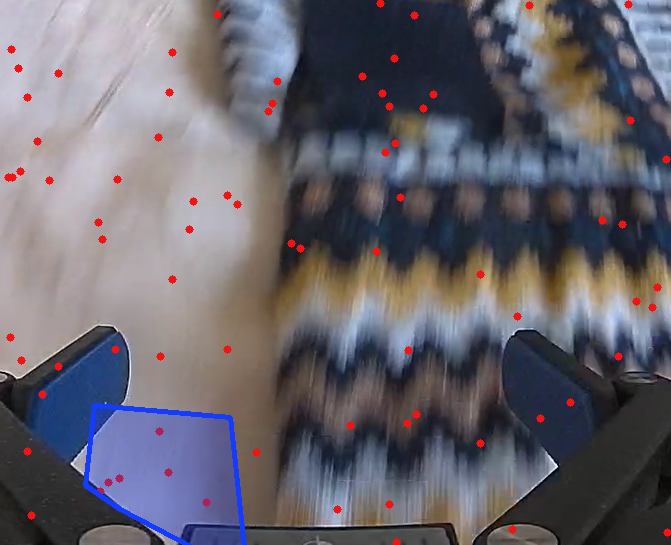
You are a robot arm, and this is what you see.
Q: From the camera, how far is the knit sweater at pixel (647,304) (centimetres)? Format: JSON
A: {"estimate_cm": 20.9}
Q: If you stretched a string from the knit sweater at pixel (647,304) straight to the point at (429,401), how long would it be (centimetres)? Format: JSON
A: {"estimate_cm": 8.7}
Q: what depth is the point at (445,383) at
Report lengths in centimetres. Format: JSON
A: {"estimate_cm": 17.7}
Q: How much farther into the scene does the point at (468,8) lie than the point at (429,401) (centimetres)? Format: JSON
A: {"estimate_cm": 8.1}
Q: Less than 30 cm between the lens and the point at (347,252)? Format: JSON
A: {"estimate": true}
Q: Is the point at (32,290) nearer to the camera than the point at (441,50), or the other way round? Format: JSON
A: {"estimate": "point at (32,290)"}
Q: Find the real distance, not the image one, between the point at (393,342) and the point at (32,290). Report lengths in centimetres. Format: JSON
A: {"estimate_cm": 10.0}
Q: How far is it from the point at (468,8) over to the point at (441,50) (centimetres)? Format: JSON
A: {"estimate_cm": 3.1}
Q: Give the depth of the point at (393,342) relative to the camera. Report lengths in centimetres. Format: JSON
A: {"estimate_cm": 18.1}
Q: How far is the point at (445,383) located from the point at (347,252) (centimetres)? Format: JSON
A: {"estimate_cm": 4.6}
